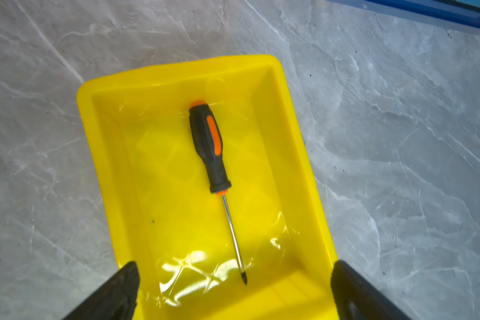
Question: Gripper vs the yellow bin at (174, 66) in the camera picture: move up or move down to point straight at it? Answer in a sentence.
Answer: That's a move up.

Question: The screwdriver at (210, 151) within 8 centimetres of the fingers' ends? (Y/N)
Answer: N.

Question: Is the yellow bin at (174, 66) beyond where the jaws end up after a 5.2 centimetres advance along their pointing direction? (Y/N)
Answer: Y.

